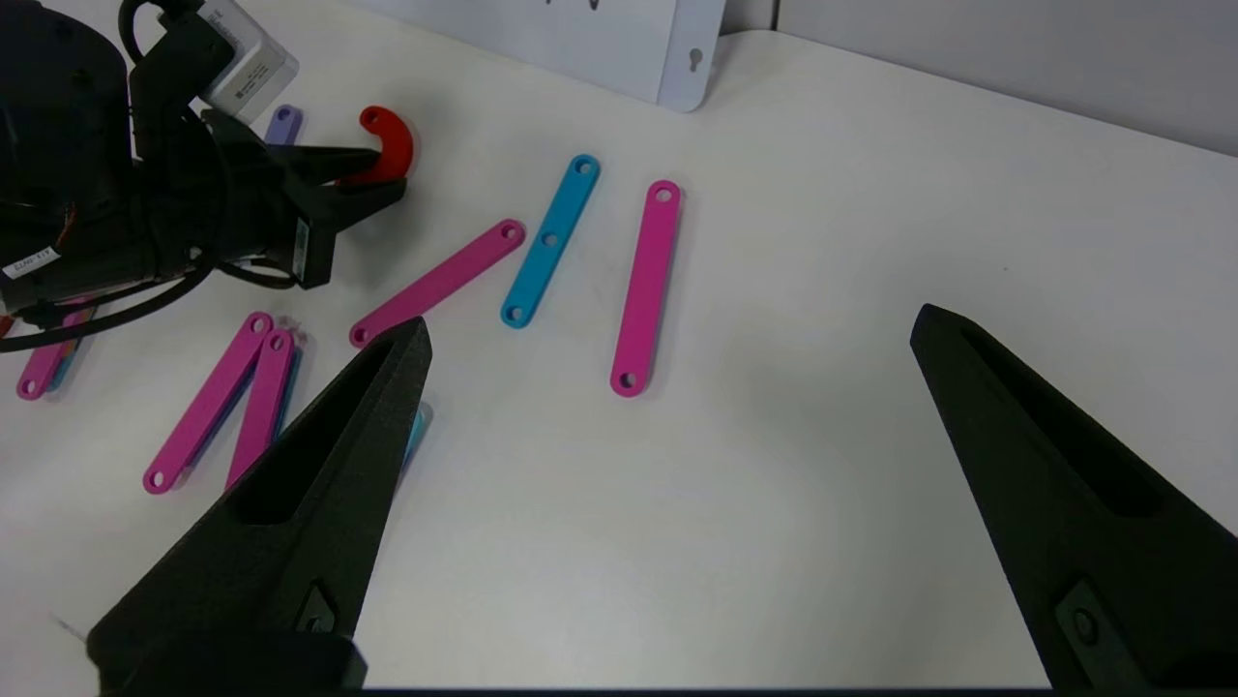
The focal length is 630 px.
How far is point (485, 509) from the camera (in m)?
0.364
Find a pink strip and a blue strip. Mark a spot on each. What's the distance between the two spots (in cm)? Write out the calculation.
Pink strip: pixel (660, 226), depth ≈ 37.5 cm
Blue strip: pixel (574, 192), depth ≈ 39.3 cm
Difference across the image ≈ 5.8 cm
Depth difference = 39.3 - 37.5 = 1.8 cm
Straight-line distance = √(difference across the image² + depth difference²) = √(5.8² + 1.8²) = 6.1 cm
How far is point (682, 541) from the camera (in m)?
0.343
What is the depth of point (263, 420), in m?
0.388
